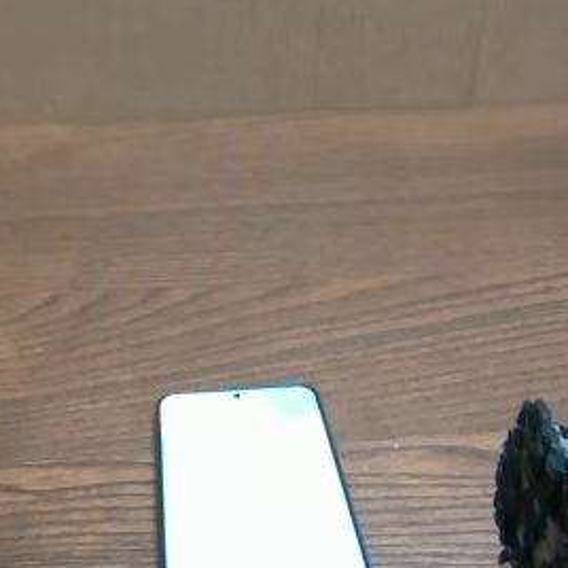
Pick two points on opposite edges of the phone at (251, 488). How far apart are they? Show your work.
Physical span: about 7.5 cm
Edge pixels: (160, 492), (345, 485)
Apparent span = sqrt((345 - 160)^2 + (492 - 485)^2) = 185 px
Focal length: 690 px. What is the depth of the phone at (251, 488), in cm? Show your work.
Distance from the camera = focal length * physical span / apparent span = 690 * 7.5 / 185 = 28.0 cm
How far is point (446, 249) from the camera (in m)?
0.44
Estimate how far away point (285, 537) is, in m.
0.26
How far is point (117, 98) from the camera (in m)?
0.62
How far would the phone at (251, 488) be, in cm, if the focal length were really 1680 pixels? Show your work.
Distance from the camera = focal length * physical span / apparent span = 1680 * 7.5 / 185 = 68.1 cm
